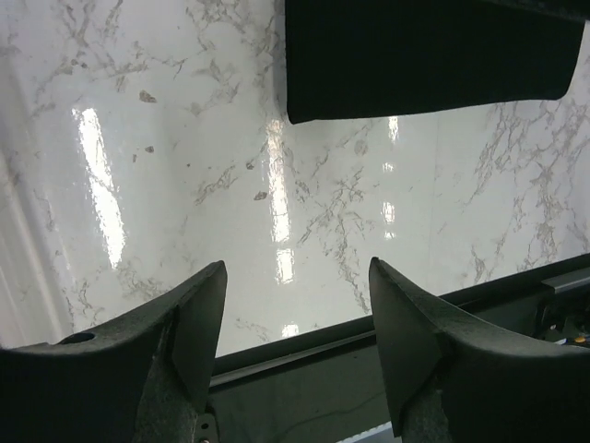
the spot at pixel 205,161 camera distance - 26.1 centimeters
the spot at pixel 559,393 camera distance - 4.5 centimeters
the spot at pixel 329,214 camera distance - 31.1 centimeters
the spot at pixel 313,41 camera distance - 24.4 centimeters
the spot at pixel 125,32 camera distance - 22.1 centimeters
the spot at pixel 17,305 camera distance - 24.7 centimeters
